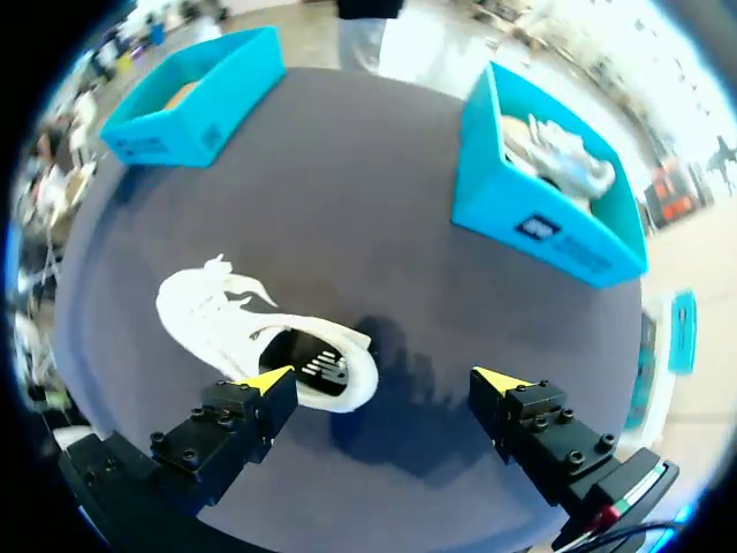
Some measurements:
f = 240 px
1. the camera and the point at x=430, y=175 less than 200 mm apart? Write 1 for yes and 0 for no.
0
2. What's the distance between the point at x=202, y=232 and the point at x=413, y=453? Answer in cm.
43.1 cm
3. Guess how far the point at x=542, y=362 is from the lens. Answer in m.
0.314 m
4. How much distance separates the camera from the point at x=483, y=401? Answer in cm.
9.8 cm
